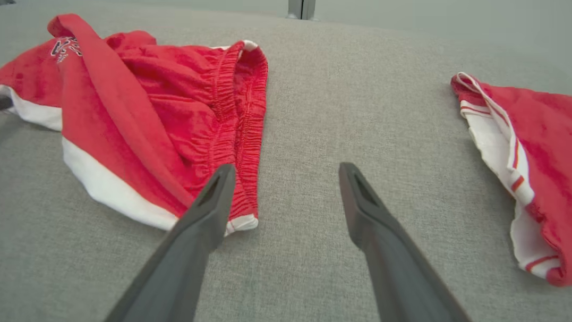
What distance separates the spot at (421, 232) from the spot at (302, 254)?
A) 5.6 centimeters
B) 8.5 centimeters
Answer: B
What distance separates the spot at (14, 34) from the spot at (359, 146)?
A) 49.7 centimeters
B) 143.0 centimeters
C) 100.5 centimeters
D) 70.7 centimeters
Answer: A
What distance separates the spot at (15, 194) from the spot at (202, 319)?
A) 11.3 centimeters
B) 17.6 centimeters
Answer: B
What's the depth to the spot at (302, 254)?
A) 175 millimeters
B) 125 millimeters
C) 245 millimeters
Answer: A
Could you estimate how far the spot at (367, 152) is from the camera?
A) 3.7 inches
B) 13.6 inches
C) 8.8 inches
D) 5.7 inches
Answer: C
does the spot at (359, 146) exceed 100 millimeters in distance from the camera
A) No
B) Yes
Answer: B
